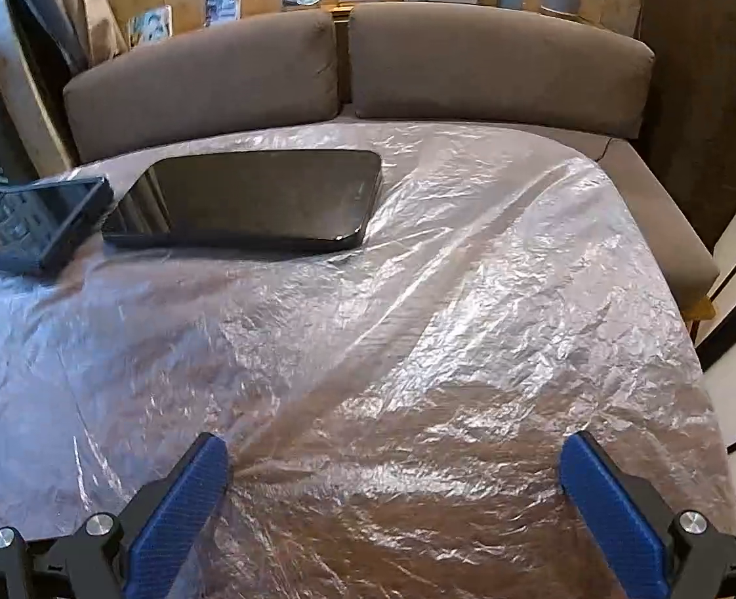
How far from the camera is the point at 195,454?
0.088m

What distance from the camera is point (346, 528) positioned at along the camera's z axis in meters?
0.090

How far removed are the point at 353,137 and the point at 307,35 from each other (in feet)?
3.112

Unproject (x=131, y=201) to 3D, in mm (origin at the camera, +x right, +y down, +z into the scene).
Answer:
(-123, -52, 180)

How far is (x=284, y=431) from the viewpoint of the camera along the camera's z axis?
107 millimetres

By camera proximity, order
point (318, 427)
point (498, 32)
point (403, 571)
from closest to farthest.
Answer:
point (403, 571) < point (318, 427) < point (498, 32)

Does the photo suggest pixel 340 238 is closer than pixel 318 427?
No

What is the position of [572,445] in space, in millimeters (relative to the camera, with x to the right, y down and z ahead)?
(52, 37, 88)

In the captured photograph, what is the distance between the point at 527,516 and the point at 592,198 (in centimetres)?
14.8

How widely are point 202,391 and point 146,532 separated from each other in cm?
5.9

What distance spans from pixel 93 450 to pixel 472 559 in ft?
0.396

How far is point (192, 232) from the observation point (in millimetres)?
159

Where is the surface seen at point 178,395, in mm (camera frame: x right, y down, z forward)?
(-61, 29, 116)

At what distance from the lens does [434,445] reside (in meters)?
0.102

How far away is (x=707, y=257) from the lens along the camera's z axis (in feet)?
2.337

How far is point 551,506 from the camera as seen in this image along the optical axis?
8.8 cm

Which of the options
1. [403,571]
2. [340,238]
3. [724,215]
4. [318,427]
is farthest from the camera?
[724,215]

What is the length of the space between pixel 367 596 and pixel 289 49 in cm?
114.9

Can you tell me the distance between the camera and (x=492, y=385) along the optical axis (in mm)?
112

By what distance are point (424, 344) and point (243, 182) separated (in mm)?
114

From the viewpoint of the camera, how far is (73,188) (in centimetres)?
18.8

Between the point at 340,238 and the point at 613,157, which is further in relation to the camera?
the point at 613,157

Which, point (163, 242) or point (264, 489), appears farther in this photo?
point (163, 242)
